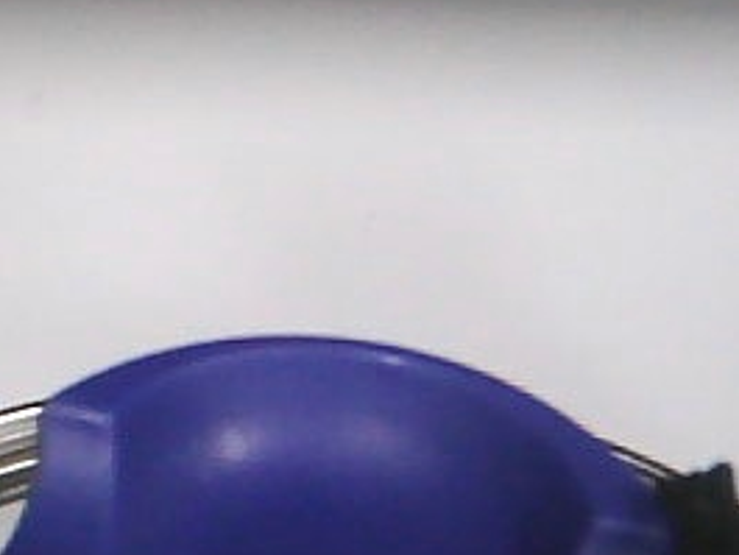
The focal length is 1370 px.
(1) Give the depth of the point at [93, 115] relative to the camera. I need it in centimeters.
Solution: 39.0
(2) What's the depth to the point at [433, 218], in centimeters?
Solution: 43.0
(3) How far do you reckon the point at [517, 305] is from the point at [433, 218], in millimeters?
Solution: 44
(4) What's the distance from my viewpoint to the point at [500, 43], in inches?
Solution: 16.1
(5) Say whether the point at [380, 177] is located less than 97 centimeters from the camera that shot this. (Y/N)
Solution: Y
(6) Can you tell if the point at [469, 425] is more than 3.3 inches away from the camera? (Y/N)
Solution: Y
